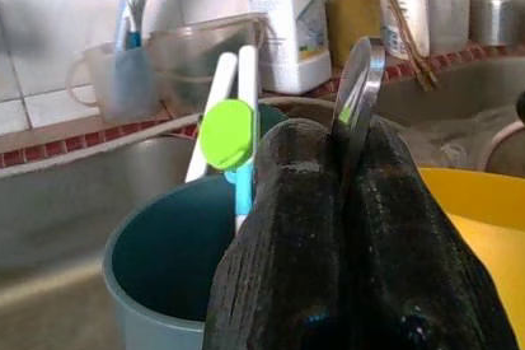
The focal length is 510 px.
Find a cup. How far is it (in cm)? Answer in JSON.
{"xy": [123, 77], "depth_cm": 55.0}
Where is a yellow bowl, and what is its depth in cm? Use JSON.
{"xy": [524, 265], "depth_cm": 15.6}
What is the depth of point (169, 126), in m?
0.534
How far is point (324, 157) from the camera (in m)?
0.082
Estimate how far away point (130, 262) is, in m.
0.172
